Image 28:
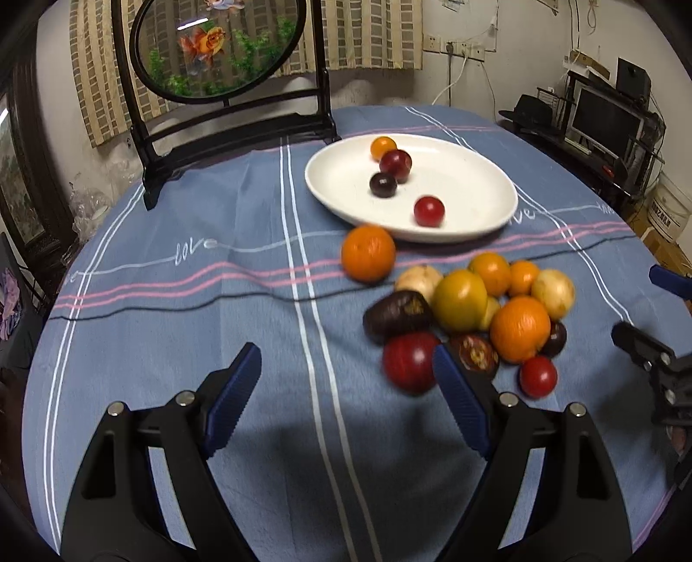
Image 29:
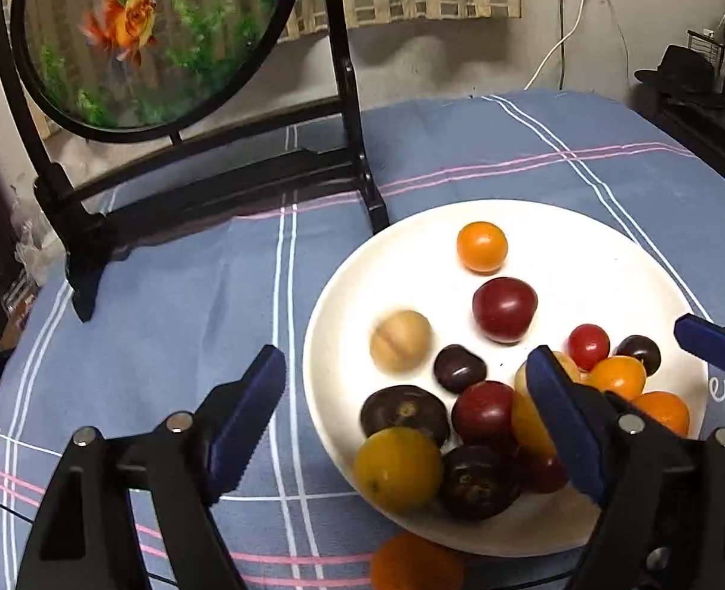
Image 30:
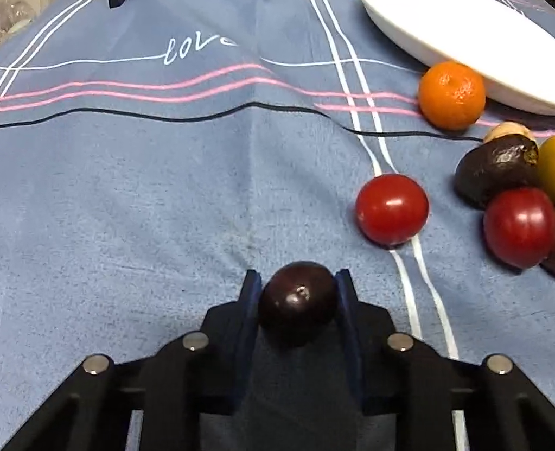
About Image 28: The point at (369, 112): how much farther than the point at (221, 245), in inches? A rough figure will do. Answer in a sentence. It's 11 inches farther away.
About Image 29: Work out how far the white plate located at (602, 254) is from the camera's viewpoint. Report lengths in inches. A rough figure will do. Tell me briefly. Around 9 inches.
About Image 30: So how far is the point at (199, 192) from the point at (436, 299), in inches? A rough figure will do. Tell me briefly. About 5 inches apart.
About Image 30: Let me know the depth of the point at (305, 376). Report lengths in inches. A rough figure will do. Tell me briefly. 5 inches, roughly.
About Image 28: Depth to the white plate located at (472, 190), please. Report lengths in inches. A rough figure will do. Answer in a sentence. The depth is 12 inches.
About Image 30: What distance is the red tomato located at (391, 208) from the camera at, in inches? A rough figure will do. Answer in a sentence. That's 5 inches.
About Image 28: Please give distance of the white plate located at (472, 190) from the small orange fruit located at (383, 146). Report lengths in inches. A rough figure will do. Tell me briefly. Around 5 inches.
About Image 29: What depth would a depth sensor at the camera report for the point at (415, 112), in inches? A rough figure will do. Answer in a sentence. It's 18 inches away.
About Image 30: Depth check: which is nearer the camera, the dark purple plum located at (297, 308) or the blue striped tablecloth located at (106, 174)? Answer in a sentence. It's the dark purple plum.
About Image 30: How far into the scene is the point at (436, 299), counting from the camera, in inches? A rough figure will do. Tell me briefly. Somewhere near 5 inches.
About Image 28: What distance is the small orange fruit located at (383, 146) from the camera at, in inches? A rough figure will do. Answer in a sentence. That's 13 inches.
